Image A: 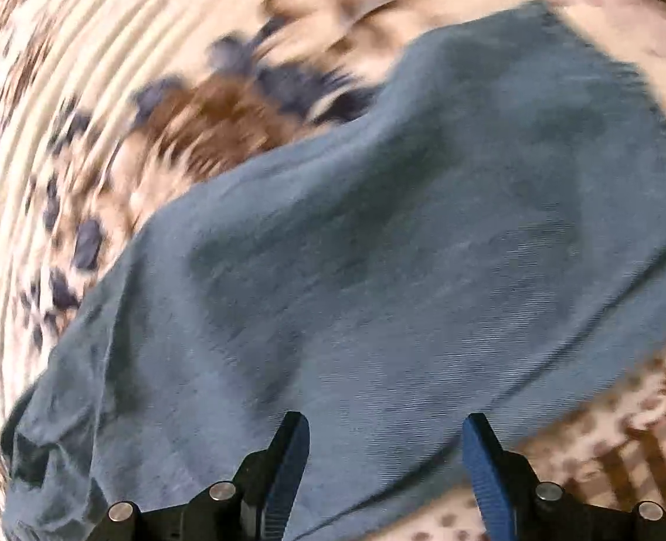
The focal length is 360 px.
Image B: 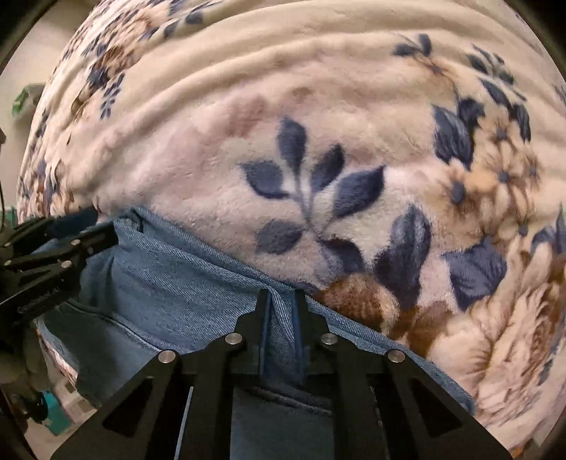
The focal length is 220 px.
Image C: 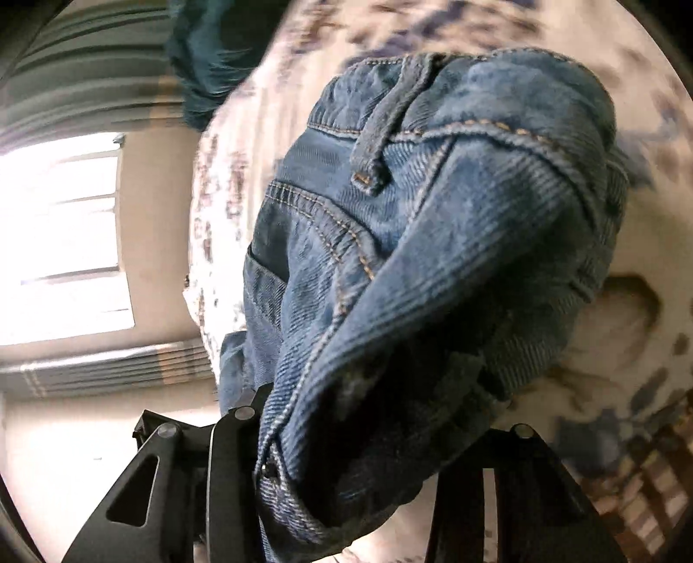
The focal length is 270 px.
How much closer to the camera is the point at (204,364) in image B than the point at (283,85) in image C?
34.0 centimeters

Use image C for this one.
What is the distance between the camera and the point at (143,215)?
118.8 centimeters

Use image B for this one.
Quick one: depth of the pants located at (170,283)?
11.4 centimeters

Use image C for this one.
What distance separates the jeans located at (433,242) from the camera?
5.2 centimeters

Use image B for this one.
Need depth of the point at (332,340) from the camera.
7.3 centimeters

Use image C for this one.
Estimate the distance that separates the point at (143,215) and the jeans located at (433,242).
170.6 centimeters

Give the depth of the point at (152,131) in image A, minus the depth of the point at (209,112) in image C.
-57.7 centimeters

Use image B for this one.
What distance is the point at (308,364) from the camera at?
6.6 centimeters

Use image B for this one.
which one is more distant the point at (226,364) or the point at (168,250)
the point at (168,250)

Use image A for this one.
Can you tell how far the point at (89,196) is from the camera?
28.2 centimeters

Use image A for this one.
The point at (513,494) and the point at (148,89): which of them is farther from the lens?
the point at (148,89)

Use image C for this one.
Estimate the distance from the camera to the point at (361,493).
6.0 centimeters

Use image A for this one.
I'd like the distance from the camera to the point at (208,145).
25.2 centimeters

